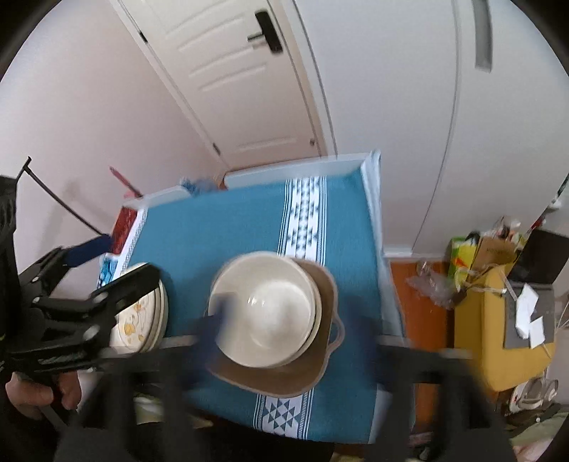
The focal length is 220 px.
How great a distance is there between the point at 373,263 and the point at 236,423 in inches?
11.14

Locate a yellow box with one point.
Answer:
[498, 320]

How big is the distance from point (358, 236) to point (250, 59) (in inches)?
47.43

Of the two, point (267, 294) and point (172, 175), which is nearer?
point (267, 294)

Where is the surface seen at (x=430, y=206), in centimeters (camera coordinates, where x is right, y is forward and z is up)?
(50.2, 62.3, 12.4)

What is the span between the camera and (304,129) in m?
1.303

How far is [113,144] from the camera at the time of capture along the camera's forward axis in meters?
0.776

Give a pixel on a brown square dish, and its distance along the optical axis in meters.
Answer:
[285, 377], 0.198 meters

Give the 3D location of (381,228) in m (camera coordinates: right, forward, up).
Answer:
(0.114, 0.240, 0.017)

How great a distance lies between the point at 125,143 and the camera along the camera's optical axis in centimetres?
84.4

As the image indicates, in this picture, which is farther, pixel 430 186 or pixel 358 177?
pixel 430 186

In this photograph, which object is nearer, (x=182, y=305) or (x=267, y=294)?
(x=267, y=294)

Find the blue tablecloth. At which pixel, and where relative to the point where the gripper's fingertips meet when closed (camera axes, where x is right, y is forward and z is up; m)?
[221,227], offset (-0.117, 0.256, 0.063)

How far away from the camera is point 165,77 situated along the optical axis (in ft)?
3.052

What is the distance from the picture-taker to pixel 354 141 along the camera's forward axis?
0.513m

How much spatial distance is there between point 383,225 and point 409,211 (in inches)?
5.14

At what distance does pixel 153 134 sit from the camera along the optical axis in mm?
1010

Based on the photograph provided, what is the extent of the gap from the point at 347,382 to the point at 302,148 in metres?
1.498

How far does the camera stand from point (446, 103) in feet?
1.074

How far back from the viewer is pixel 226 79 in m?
1.005
